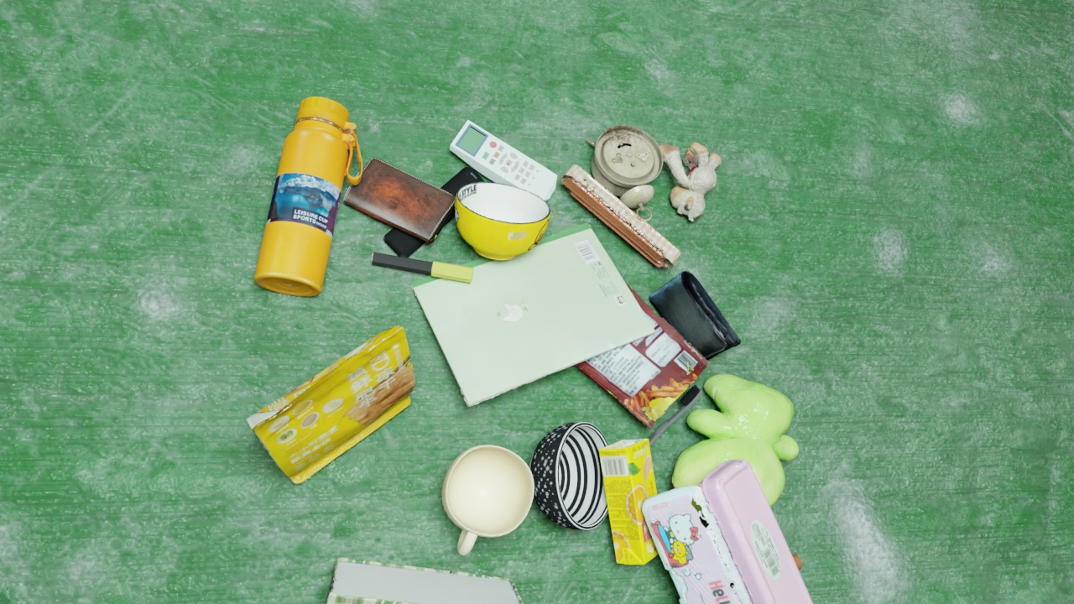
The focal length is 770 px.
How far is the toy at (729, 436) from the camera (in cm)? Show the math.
Edges: (725, 374), (698, 485)
Real size parallel to the image plane ≈ 14.0 cm
Apparent size = √((725 - 698)² + (485 - 374)²) = 114 px
Distance = focal length · real size / apparent size = 770 · 14.0 / 114 = 94.6 cm
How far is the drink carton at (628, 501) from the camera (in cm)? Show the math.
Edges: (623, 439), (641, 565)
Real size parallel to the image plane ≈ 14.9 cm
Apparent size = √((641 - 623)² + (565 - 439)²) = 127 px
Distance = focal length · real size / apparent size = 770 · 14.9 / 127 = 90.3 cm
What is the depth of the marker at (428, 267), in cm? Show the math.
Edges: (372, 258), (473, 275)
Real size parallel to the image plane ≈ 12.5 cm
Apparent size = √((473 - 372)² + (275 - 258)²) = 102 px
Distance = focal length · real size / apparent size = 770 · 12.5 / 102 = 94.4 cm
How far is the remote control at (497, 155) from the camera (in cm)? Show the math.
Edges: (456, 136), (552, 195)
Real size parallel to the image plane ≈ 14.7 cm
Apparent size = √((552 - 456)² + (195 - 136)²) = 113 px
Distance = focal length · real size / apparent size = 770 · 14.7 / 113 = 100.2 cm
